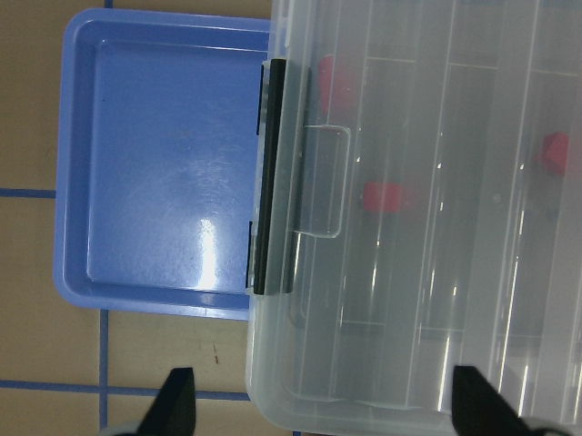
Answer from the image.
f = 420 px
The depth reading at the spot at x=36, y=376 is 20.2 inches.
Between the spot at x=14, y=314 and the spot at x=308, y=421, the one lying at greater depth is the spot at x=14, y=314.
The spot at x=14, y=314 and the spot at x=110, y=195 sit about 7.5 inches from each other.
